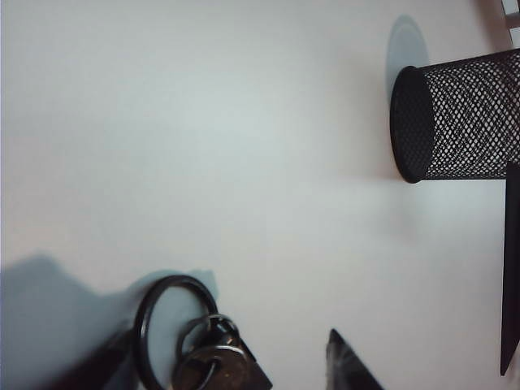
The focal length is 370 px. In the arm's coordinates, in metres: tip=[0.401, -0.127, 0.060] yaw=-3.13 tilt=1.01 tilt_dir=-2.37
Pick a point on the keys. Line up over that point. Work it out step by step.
Keys: pixel (202, 357)
Going straight down, the gripper lands at: (169, 325)
Error right in the picture ≈ 0.010 m
Error up in the picture ≈ -0.011 m
Picture right, in the arm's axes = (cos(yaw), sin(yaw)) = (cos(-3.13), sin(-3.13)) = (-1.000, -0.012)
Picture up, in the arm's axes = (-sin(yaw), cos(yaw)) = (0.012, -1.000)
Move = error right · picture right + error up · picture up = 0.010 · (-1.000, -0.012) + (-0.011) · (0.012, -1.000) = (-0.010, 0.011) m
Target = tip + move = (0.401, -0.127) + (-0.010, 0.011) = (0.391, -0.116) m
Length of the move = √((-0.010)² + 0.011²) = 0.015 m
Lined up before the move (within 0.02 m)? 0.015 < 0.02, so yes
